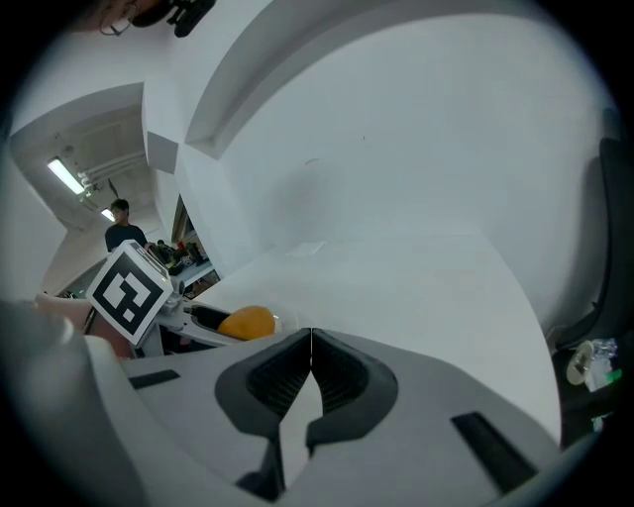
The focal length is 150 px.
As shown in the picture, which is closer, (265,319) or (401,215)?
(265,319)

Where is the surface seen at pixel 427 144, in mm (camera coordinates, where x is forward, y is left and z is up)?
(240, -245, 245)

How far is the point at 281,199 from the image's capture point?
56.1 centimetres

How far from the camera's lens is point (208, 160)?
62.9 cm

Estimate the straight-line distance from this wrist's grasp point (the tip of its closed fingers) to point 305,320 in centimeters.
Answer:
14.4

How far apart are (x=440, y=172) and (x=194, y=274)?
4.602 ft

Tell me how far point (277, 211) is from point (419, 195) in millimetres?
510

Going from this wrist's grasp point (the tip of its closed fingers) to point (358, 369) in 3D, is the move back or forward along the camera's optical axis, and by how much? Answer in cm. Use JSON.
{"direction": "back", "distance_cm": 4.8}

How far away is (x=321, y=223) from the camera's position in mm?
513

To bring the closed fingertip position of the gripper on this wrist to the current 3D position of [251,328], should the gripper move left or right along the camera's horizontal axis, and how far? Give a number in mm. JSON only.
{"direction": "left", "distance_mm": 75}

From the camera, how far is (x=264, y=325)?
179 mm

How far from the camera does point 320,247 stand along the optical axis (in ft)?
1.691

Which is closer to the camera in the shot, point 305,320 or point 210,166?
point 305,320

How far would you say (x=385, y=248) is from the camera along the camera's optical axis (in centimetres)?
36.8

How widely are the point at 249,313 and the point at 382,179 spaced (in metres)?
0.405

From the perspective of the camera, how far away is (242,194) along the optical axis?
69.1 cm

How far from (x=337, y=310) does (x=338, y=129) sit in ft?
1.435

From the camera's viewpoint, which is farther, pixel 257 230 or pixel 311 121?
pixel 257 230

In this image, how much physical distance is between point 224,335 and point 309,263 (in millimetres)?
309

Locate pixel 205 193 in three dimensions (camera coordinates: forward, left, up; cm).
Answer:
(63.9, 57.4, 31.8)

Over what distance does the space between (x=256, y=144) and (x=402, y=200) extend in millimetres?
570

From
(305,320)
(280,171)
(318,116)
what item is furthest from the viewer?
(280,171)

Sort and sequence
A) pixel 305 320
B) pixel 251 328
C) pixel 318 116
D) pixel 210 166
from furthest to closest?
pixel 210 166 → pixel 318 116 → pixel 305 320 → pixel 251 328

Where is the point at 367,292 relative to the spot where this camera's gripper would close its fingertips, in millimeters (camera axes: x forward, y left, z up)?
(146, -96, -14)

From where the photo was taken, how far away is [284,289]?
345 millimetres

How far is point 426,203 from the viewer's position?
0.305 meters

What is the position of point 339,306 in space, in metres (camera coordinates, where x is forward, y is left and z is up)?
(0.244, -0.039, -0.087)
